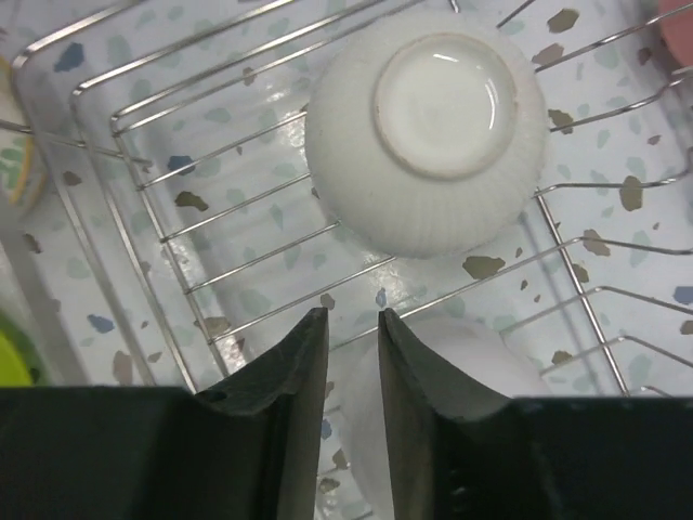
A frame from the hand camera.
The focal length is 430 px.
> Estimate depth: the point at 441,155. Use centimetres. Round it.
16 centimetres
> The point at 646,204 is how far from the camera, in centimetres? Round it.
26 centimetres
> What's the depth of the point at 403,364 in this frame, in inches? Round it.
4 inches
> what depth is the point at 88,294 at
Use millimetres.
247 millimetres
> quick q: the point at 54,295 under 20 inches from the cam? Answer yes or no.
yes
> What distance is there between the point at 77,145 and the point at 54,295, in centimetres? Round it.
9 centimetres
